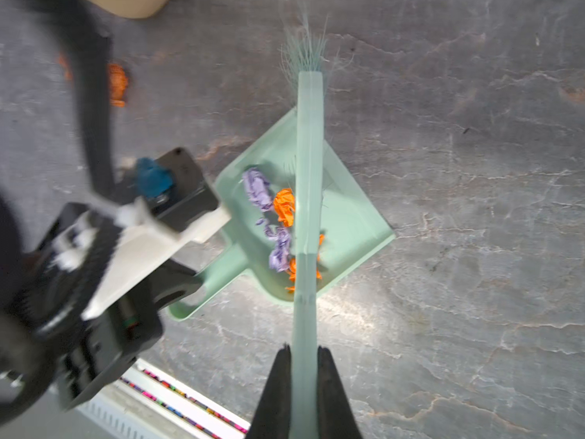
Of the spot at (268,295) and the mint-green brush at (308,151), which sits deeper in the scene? The spot at (268,295)
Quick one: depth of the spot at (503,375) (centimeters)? Roughly 23.1cm
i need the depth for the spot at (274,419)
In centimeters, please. Roughly 6.5cm
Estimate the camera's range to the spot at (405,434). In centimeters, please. Roughly 26.5cm
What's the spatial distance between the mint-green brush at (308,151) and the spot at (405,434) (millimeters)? Roughly 302mm
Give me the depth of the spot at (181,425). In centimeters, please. Roughly 35.6cm
